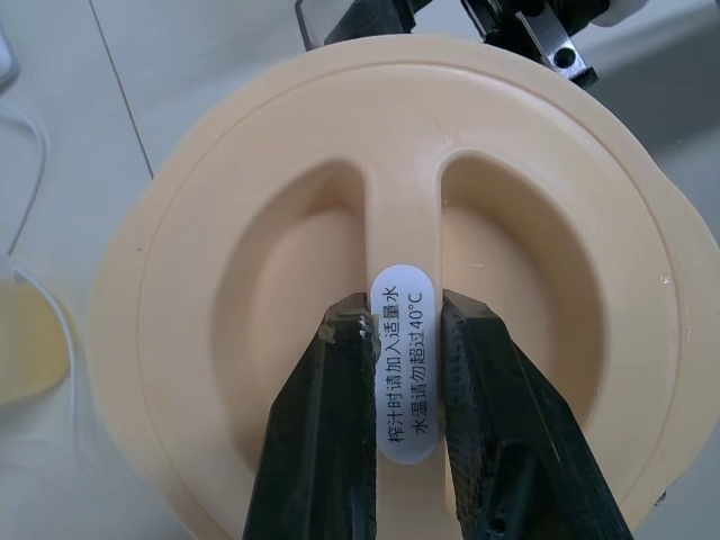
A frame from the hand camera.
depth check: the spot at pixel column 285, row 435 beyond the spot at pixel column 467, row 254? Write 1 for yes and 0 for no.
Answer: 0
Please determine how far apart the lid at column 204, row 293 and the spot at pixel column 368, row 181 are. In inches, please. A rough figure will do. Answer in a sentence.
Answer: My estimate is 2 in.
The spot at pixel column 354, row 303 — depth? In inches, please. A rough figure will do. Tell me briefly.
Answer: Close to 4 in.
what's the real distance the spot at pixel column 194, row 367 to the spot at pixel column 426, row 122
In inches, please. A rough figure will do. Tell me briefly.
Answer: 3 in
Give the depth of the lid at column 204, row 293 relative to the camera. In inches, please. A rough figure will do. Answer in a sentence.
Answer: It's roughly 4 in from the lens.
What's the depth of the spot at pixel column 426, row 122 in this frame? In inches, please. A rough figure will do. Answer in a sentence.
Answer: It's 4 in away.
How long would a straight line from the spot at pixel column 285, row 435 to the spot at pixel column 467, row 254 be? In inches, please. A rough figure will do. Answer in a sentence.
Answer: I get 3 in.
What depth does the camera see the spot at pixel column 194, row 367 at? In inches, please. A rough figure will do. Tell me briefly.
Answer: 4 in, roughly.
